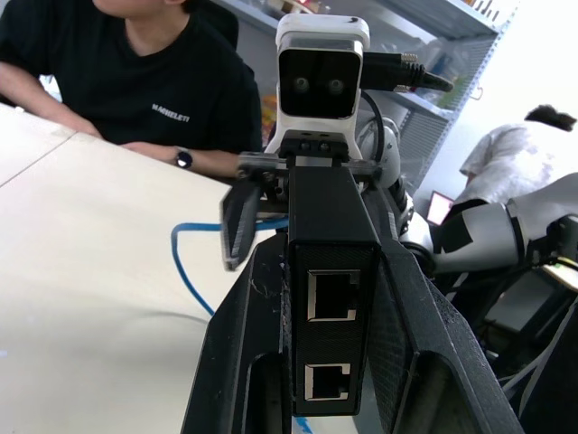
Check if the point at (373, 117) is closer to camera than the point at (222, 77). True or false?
true
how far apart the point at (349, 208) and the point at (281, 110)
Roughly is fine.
I get 12cm.
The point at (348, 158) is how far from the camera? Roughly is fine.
Somewhere near 20cm.
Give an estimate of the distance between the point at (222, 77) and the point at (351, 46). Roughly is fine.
I get 75cm.
